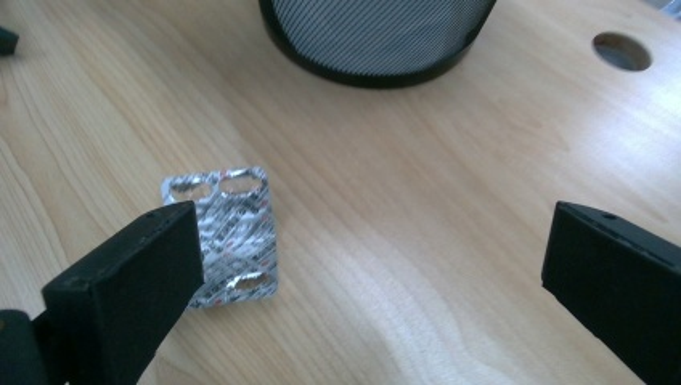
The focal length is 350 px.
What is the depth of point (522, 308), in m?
0.19
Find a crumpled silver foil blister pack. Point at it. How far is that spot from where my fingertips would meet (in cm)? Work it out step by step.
Where the fingertips would meet: pixel (367, 212), depth: about 11.2 cm
Crumpled silver foil blister pack: pixel (228, 236), depth: about 19.8 cm
Forward = object depth - fingertip depth = 19.8 - 11.2 = 8.6 cm
Right of the fingertips: about -7.2 cm
Down from the fingertips: about 1.9 cm
Straight-line distance = sqrt(forward^2 + right^2 + down^2) = sqrt(8.6^2 + (-7.2)^2 + 1.9^2) = 11.4 cm
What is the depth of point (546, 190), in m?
0.23
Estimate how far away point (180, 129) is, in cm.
23.8
